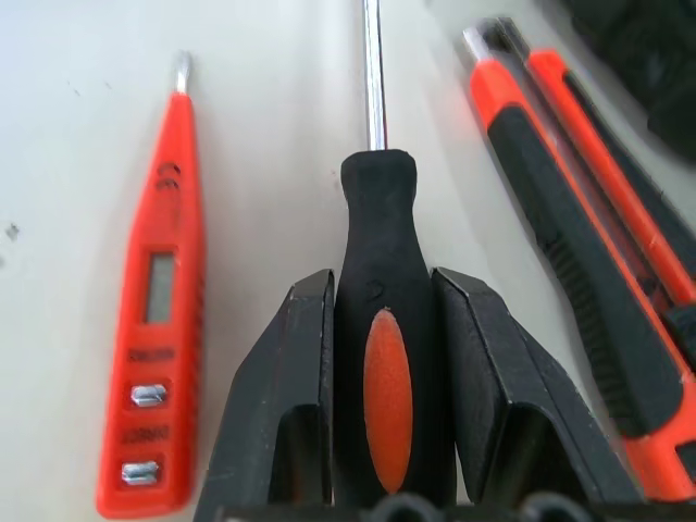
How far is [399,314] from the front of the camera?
0.264 feet

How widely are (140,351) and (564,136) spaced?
12.0 centimetres

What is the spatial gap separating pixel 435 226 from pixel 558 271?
0.032 meters

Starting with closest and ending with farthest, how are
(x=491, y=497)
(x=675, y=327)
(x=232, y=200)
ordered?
(x=491, y=497), (x=675, y=327), (x=232, y=200)

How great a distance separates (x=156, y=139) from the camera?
0.116 m

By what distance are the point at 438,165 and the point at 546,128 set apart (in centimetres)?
3.2

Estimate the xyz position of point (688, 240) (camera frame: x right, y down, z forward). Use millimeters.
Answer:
(80, -5, 99)

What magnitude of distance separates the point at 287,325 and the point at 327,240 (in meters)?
0.040

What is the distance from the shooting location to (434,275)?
3.67 inches

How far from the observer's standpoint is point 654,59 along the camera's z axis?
12.2 centimetres

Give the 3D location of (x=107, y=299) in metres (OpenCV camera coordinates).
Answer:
(-0.055, 0.008, 0.097)

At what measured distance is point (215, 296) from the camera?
0.327 ft

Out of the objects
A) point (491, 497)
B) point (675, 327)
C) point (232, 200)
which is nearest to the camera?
point (491, 497)

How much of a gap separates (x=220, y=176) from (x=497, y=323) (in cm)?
7.9

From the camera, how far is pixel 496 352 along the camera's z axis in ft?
0.215

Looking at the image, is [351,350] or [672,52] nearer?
[351,350]

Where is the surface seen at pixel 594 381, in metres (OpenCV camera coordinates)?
(0.057, 0.027, 0.098)

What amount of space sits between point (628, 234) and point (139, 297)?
0.373 ft

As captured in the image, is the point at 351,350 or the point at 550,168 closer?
the point at 351,350

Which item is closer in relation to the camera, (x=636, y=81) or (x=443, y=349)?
(x=443, y=349)

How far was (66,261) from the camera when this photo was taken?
100mm

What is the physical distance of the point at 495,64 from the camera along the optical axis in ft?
0.413

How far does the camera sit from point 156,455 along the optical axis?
0.078 meters
